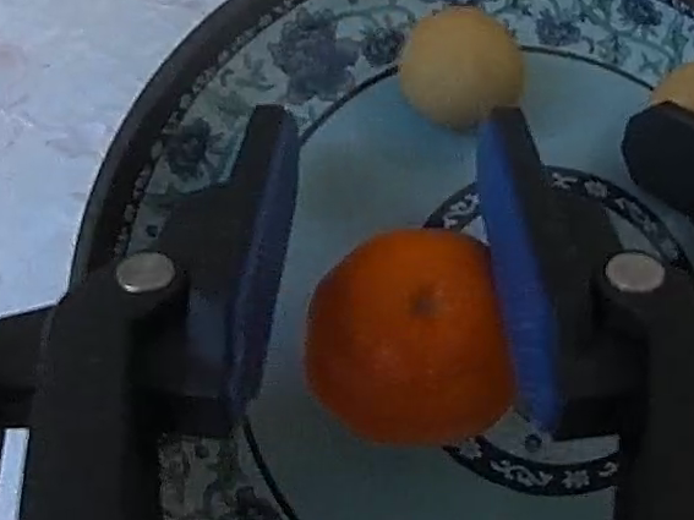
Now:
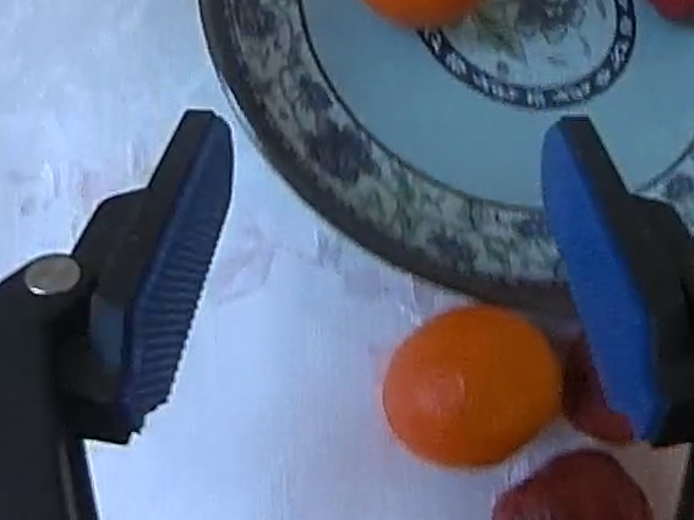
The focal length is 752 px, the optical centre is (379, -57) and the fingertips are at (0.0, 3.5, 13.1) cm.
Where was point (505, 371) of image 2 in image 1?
out of view
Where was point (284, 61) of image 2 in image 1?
[212, 476]
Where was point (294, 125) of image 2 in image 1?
out of view
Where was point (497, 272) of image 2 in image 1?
out of view
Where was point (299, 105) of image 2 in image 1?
out of view
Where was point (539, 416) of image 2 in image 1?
out of view
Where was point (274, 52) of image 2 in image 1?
[196, 463]
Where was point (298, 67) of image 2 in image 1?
[234, 482]
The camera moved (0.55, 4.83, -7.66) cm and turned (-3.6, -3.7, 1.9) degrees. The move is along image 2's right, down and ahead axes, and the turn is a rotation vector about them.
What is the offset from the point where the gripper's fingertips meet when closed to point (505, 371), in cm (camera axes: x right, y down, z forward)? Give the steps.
In image 1: out of view, so can't triangulate
Depth by eye: about 11.9 cm
Right of the camera: about 2.3 cm
Down from the camera: about 7.8 cm
From the fingertips = (right, down, depth) - fingertips = (2.3, 7.8, 11.9) - (0.0, 3.5, 13.1) = (2.3, 4.3, -1.2) cm
Between the fingers? no
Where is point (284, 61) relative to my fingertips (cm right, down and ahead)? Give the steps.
In image 1: (212, 476)
Lens distortion: too large to triangulate
Depth by eye: about 17.4 cm
Right of the camera = (x - centre x) * depth / focal length = (284 - 379) * 17.4 / 752 = -2.2 cm
Down from the camera = (y - centre y) * depth / focal length = (61 - (-57)) * 17.4 / 752 = 2.7 cm
From the fingertips = (right, down, depth) - fingertips = (-2.2, 2.7, 17.4) - (0.0, 3.5, 13.1) = (-2.2, -0.8, 4.3) cm
Between the fingers? no
